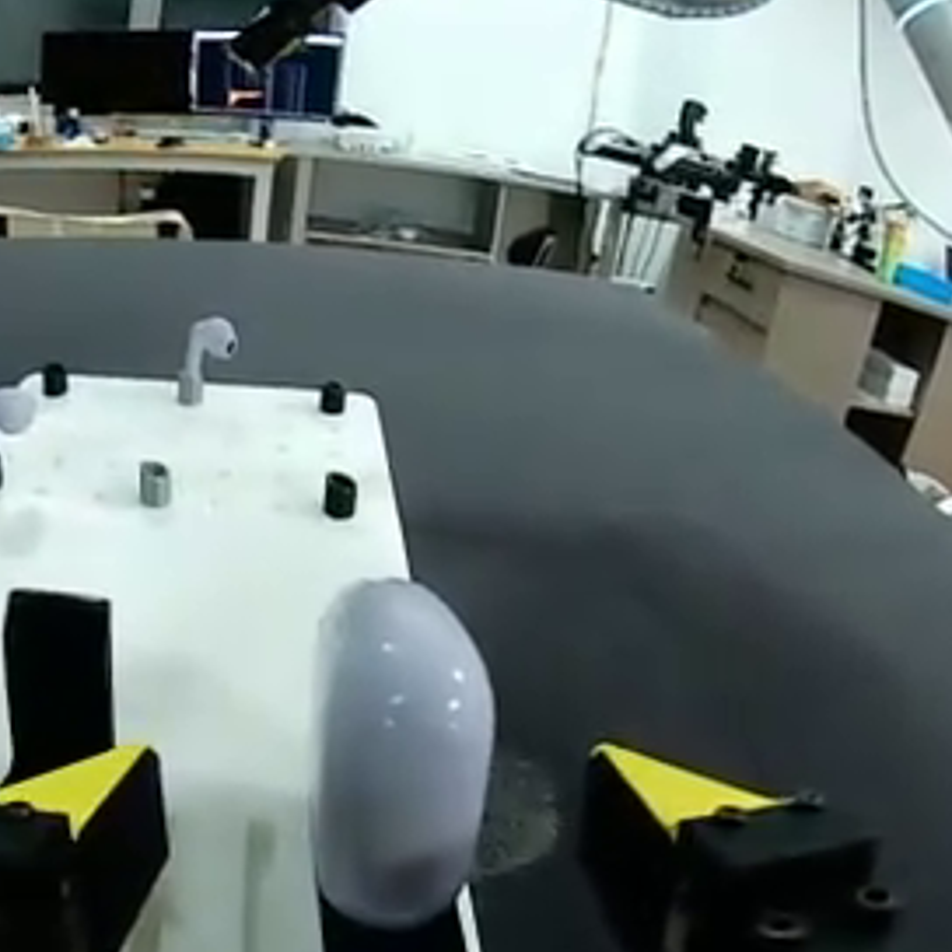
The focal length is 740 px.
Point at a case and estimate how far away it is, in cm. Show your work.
Location: (397, 740)
Edges: (316, 754), (491, 754)
Span in the image = 491 - 316 = 175 px
Actual span ≈ 2.3 cm
Distance = focal length · actual span / span in the image = 740 · 2.3 / 175 = 9.7 cm
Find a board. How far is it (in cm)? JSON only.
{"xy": [180, 544], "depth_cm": 21.5}
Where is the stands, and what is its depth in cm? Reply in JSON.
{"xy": [61, 680], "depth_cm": 12.4}
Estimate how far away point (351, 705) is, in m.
0.093
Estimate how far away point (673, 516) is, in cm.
28.1
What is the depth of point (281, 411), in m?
0.307
